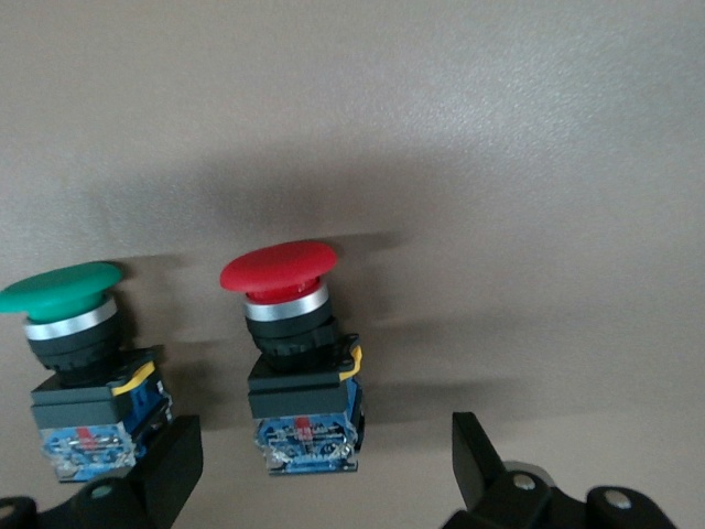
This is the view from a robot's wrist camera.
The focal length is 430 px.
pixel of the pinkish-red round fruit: Pinkish-red round fruit not found
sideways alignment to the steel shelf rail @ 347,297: Not visible
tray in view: False
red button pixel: 290,353
